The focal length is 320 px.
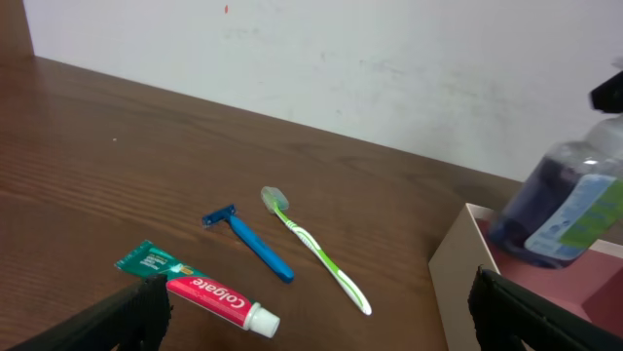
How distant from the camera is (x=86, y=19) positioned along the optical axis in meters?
0.57

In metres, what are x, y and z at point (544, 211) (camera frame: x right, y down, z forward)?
(0.187, 0.028, 0.254)

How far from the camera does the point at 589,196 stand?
23.3 centimetres

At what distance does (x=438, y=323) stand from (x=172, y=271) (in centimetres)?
25.0

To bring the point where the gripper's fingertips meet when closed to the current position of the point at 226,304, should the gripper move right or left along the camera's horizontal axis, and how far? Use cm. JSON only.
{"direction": "left", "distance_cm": 6.9}

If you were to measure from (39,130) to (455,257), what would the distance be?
533 mm

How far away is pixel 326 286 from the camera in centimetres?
31.0

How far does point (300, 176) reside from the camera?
466mm

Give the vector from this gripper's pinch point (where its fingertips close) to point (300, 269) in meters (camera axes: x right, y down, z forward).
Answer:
(-0.013, 0.060, 0.225)

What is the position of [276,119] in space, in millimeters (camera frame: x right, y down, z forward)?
(-73, -111, 620)

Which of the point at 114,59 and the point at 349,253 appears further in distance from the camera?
the point at 114,59

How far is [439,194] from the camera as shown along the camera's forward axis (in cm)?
51.9

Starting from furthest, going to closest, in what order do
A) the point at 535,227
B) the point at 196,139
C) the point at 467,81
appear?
the point at 467,81
the point at 196,139
the point at 535,227

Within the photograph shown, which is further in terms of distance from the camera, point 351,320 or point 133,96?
point 133,96

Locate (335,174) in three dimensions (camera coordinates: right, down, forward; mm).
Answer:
(33, -4, 498)

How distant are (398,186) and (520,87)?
287 mm

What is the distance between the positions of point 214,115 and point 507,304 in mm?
560

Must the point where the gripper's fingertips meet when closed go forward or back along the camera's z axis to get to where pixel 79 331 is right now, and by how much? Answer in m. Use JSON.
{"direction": "back", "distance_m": 0.034}

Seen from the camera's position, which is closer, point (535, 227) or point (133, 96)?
point (535, 227)

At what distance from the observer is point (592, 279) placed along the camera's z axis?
34.8 centimetres

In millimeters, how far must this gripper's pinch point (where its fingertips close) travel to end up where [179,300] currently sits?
212

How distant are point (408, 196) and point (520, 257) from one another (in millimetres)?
219

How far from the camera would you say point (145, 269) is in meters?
0.27

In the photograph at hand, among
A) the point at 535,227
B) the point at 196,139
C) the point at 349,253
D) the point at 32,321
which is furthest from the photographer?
the point at 196,139

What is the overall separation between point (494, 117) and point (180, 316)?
59.2cm

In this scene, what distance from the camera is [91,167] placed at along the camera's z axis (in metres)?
0.38

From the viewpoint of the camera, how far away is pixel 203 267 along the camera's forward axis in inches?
11.64
